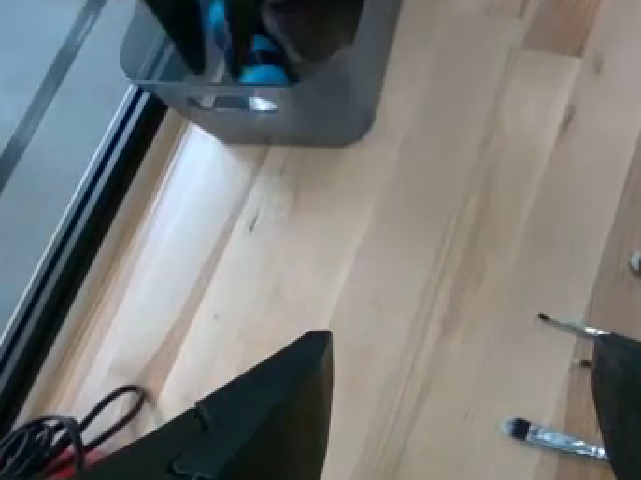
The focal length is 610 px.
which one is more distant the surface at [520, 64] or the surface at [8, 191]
The surface at [8, 191] is further away.
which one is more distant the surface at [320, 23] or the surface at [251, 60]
The surface at [320, 23] is further away.
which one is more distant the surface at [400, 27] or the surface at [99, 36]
The surface at [99, 36] is further away.
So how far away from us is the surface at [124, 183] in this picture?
Roughly 45.1 centimeters from the viewpoint.
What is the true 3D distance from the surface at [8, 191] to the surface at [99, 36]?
~51.0 centimeters
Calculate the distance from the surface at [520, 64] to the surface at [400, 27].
Estimated: 9.0 centimeters.
